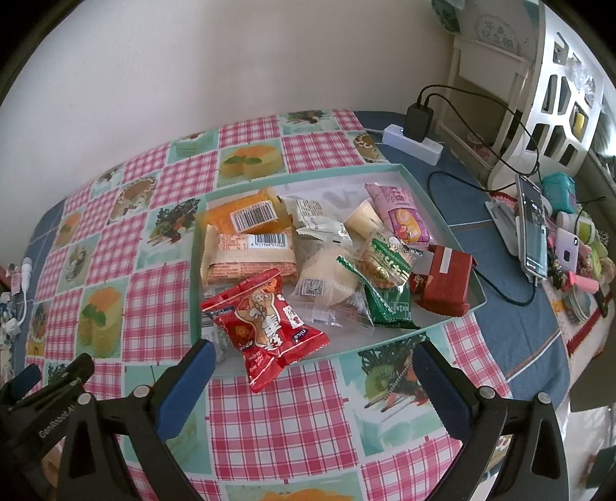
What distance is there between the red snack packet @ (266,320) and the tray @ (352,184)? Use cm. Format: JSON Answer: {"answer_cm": 24.9}
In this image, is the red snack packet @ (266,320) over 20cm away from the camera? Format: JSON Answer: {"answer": false}
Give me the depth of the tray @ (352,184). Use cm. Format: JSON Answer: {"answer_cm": 32.6}
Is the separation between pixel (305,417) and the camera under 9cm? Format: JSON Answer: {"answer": false}
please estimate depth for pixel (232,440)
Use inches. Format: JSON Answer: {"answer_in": 6.4}
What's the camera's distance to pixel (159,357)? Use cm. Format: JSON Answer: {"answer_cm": 20.8}
